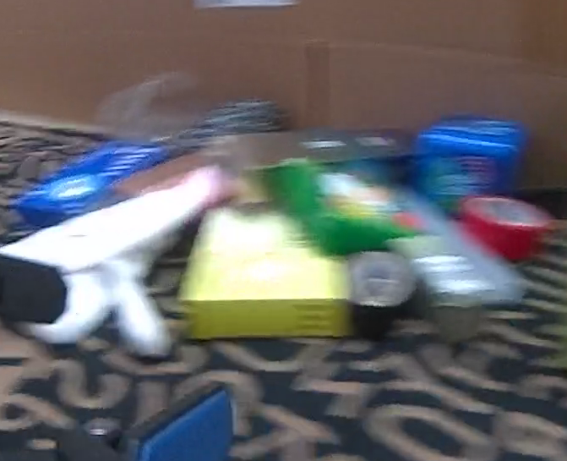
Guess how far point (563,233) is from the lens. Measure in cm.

34.1 centimeters

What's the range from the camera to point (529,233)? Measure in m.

0.305 meters

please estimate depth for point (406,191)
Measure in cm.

36.8 centimeters

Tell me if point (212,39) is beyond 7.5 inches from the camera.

yes

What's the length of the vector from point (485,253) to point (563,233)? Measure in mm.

84 millimeters

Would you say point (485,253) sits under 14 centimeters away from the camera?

no

